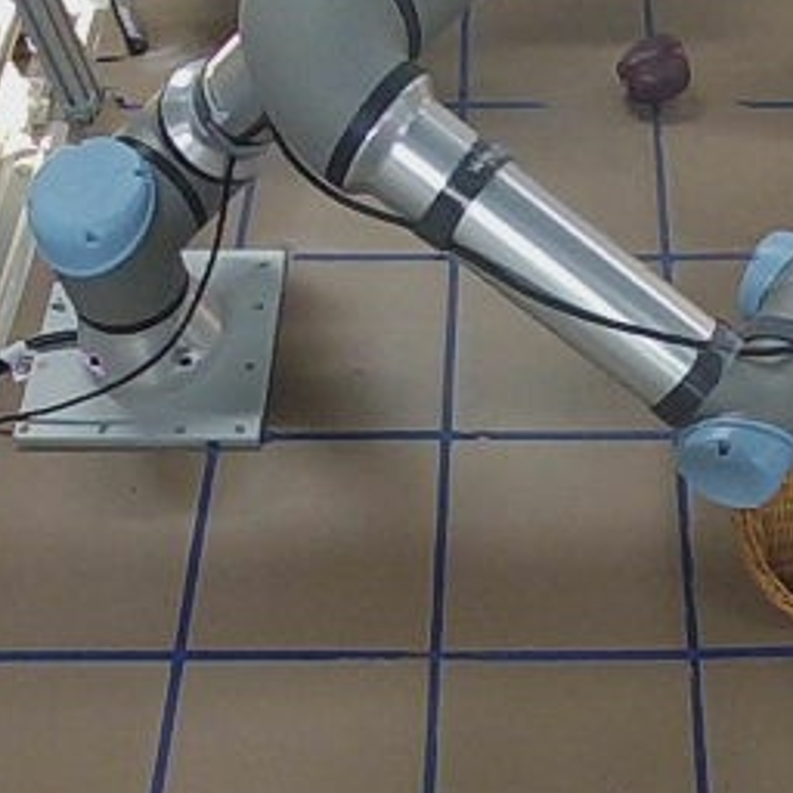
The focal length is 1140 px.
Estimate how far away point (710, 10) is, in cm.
151.0
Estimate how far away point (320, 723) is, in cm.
103.4
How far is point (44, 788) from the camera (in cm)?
100.3
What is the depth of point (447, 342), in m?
1.240
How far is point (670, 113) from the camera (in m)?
1.412
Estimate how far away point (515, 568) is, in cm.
111.0
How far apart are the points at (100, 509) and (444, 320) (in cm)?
40.8
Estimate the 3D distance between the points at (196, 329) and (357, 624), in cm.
35.1
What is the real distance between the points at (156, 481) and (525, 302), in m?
0.565
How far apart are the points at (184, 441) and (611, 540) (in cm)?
45.2
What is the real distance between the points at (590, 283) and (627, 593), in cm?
42.4
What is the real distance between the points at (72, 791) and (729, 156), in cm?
99.2
